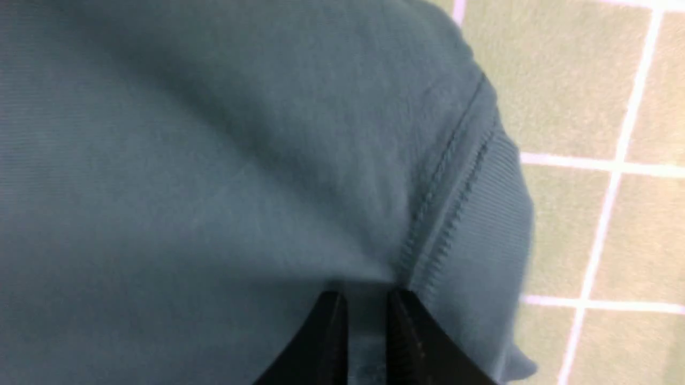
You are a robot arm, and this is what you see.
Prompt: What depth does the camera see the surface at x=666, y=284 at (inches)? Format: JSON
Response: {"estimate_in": 5.4}

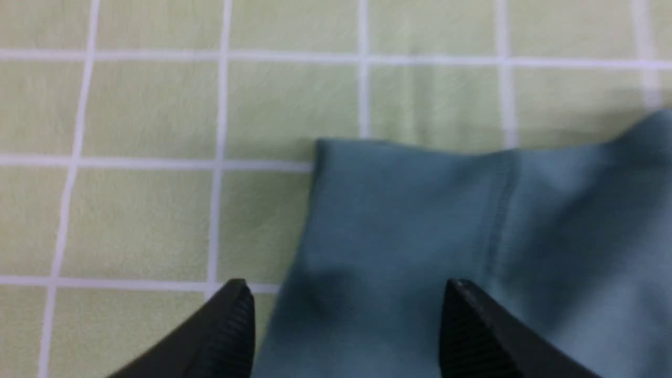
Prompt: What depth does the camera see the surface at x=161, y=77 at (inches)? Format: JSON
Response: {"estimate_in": 6.5}

